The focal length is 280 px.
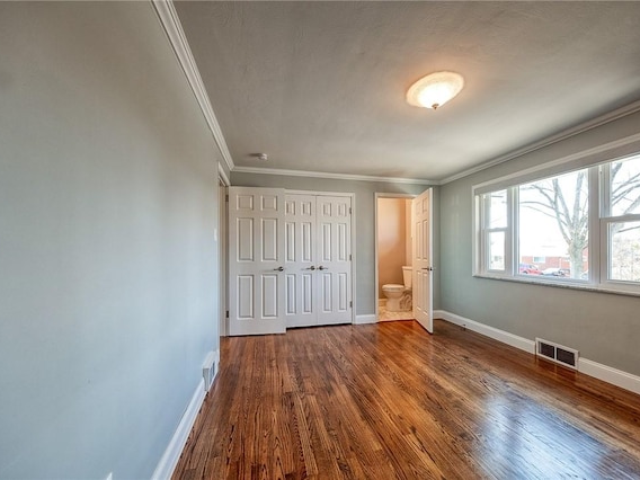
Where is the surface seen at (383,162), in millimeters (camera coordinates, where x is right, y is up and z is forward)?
(865, 1042, 3731)

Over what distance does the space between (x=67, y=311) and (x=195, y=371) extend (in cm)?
151

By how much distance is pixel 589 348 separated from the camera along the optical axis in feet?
8.09

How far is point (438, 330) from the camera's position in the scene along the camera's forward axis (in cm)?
394

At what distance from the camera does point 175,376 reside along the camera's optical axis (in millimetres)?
1595

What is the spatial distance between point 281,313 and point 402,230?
3.75m

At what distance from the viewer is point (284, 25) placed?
4.80 feet

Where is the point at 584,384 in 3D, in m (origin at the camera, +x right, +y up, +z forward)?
(2.26, -1.23, 2.31)

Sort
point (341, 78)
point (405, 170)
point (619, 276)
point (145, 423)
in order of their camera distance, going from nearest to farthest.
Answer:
point (145, 423) → point (341, 78) → point (619, 276) → point (405, 170)

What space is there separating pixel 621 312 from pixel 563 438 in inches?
52.7

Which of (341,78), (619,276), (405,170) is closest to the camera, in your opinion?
(341,78)

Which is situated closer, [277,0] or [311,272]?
[277,0]

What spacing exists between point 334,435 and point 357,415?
0.88ft

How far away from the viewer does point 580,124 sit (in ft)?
8.16

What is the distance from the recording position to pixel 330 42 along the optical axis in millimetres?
1567

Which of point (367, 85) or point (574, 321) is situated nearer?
point (367, 85)

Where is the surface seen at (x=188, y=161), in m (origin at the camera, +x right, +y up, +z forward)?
(-0.86, 0.51, 1.85)

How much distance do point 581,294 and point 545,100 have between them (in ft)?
5.91

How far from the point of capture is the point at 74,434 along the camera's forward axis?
30.2 inches

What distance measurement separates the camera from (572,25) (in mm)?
1409

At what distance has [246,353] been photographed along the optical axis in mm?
3162

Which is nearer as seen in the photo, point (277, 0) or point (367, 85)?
point (277, 0)

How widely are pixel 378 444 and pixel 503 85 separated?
2509 millimetres
